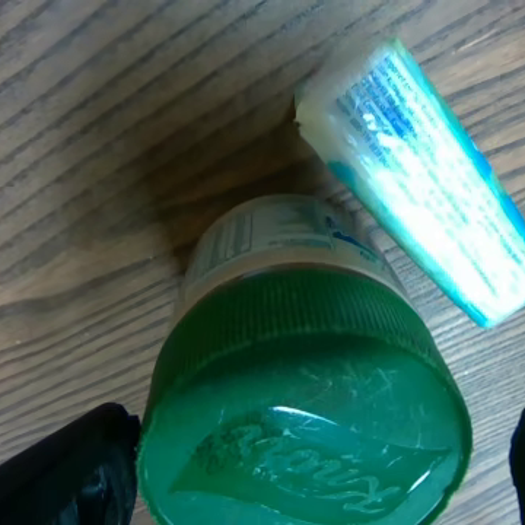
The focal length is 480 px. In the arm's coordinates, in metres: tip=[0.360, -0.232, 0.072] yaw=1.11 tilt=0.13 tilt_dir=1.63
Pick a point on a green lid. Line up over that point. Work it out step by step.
Green lid: at (308, 430)
Going straight down, the gripper lands at: (310, 431)
Offset right in the image: about -0.001 m
Offset up in the image: about 0.008 m
Image right, in the arm's axes = (cos(yaw), sin(yaw)) = (cos(1.11), sin(1.11)) = (0.445, 0.896)
Image up, in the arm's axes = (-sin(yaw), cos(yaw)) = (-0.896, 0.445)
Move = offset right * image right + offset up * image up = -0.001 * (0.445, 0.896) + 0.008 * (-0.896, 0.445) = (-0.008, 0.003) m
Target = tip + move = (0.360, -0.232) + (-0.008, 0.003) = (0.352, -0.229) m
Distance to move = sqrt((-0.008)^2 + 0.003^2) = 0.009 m
Lined up already (within 0.02 m)? 0.009 < 0.02, so yes
